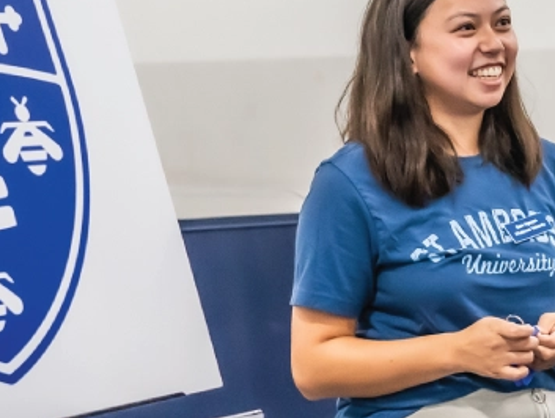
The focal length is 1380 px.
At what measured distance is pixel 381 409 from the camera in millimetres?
1730

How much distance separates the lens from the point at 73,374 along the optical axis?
1381 millimetres

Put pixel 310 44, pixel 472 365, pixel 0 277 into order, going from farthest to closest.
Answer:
pixel 310 44, pixel 472 365, pixel 0 277

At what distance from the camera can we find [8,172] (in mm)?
1355

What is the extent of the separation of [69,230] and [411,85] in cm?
58

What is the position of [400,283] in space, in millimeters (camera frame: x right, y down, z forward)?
(153, 93, 1718)

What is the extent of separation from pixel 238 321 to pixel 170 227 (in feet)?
3.86

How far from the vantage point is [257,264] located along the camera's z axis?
2711 millimetres

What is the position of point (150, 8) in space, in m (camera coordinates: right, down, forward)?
(-0.25, -0.39, 2.72)

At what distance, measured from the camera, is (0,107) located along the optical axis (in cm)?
137

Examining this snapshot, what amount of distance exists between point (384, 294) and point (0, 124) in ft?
1.91

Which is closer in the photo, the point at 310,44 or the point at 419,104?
the point at 419,104

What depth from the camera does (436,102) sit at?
1.83 metres

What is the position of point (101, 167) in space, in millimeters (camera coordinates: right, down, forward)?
(-187, -44, 1471)

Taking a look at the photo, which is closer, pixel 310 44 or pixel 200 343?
pixel 200 343

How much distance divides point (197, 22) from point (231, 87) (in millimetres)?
154

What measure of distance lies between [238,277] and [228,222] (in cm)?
11

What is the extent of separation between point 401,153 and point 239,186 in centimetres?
115

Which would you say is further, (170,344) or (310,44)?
(310,44)

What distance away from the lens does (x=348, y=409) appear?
1.78 metres

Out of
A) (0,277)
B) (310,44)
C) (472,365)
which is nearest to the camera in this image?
(0,277)

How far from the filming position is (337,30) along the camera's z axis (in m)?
3.02

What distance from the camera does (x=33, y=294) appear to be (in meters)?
1.36
